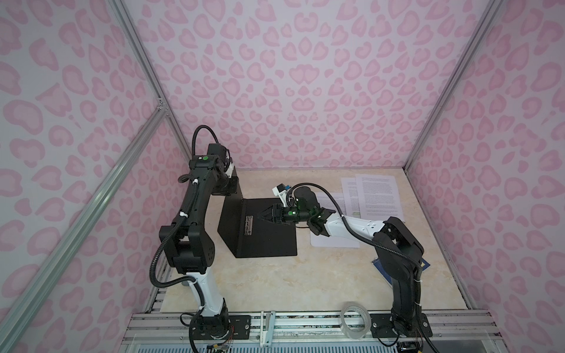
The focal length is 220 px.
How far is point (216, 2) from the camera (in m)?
0.718
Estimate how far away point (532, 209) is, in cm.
64.2
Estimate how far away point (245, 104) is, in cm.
97.3
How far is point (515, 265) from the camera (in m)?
0.690
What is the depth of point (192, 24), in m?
0.753
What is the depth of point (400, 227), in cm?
53.6
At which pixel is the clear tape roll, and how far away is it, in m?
(352, 334), 0.716 m
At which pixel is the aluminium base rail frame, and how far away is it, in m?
(474, 332), 0.742 m
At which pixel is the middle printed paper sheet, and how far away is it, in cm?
(352, 204), 107.9 cm
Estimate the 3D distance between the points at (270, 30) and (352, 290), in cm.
99.2
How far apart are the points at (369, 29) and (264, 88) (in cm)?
44.1
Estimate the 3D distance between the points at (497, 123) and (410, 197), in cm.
46.5
